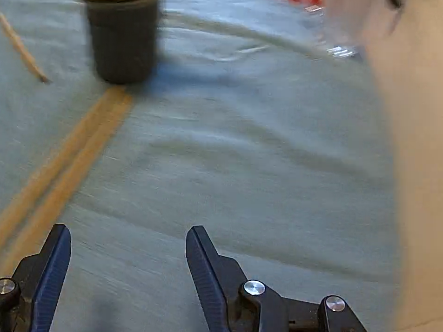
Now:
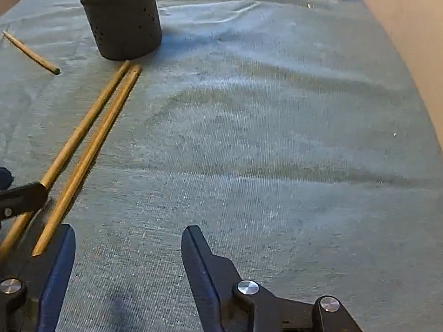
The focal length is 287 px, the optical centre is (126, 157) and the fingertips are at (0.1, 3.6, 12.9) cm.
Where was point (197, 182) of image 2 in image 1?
[165, 244]
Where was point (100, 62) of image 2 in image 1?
[90, 80]
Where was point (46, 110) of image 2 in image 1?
[27, 124]
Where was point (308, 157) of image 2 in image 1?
[278, 237]
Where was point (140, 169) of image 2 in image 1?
[113, 216]
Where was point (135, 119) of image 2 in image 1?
[117, 160]
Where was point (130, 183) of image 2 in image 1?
[101, 231]
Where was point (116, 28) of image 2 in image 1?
[114, 53]
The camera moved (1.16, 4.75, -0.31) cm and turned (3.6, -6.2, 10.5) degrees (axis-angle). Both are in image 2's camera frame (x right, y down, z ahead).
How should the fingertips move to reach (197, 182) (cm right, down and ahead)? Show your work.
In image 1: (165, 244)
Lens distortion: small
Corrected for the turn = (165, 244) rotated by (-3.6, 6.2, -10.5) degrees = (216, 254)
Disparity in y = 254 − 182 = 72 px
Pixels from centre = 254 − 157 = 97 px
Depth = (focal length × move down − pixels from centre × move ahead) / disparity = (287 × 4.75 − 97 × (-0.31)) / 72 = (1363.25 − (-30.07)) / 72 = 1393.32 / 72 = 19.4 cm
Right of the camera ≈ 4.9 cm
Down from the camera ≈ 1.8 cm
Offset = (right, down, depth) − fingertips = (4.9, 1.8, 19.4) − (0.1, 3.6, 12.9) = (4.8, -1.8, 6.5) cm
Between the fingers? no
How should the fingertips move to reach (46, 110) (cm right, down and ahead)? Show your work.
In image 1: (27, 124)
Lens distortion: small
Corrected for the turn = (27, 124) rotated by (-3.6, 6.2, -10.5) degrees = (58, 158)
Disparity in y = 158 − 110 = 48 px
Pixels from centre = 158 − 157 = 1 px
Depth = (focal length × move down − pixels from centre × move ahead) / disparity = (287 × 4.75 − 1 × (-0.31)) / 48 = (1363.25 − (-0.31)) / 48 = 1363.56 / 48 = 28.4 cm
Right of the camera ≈ -8.2 cm
Down from the camera ≈ -4.8 cm
Offset = (right, down, depth) − fingertips = (-8.2, -4.8, 28.4) − (0.1, 3.6, 12.9) = (-8.3, -8.4, 15.5) cm
Between the fingers? no
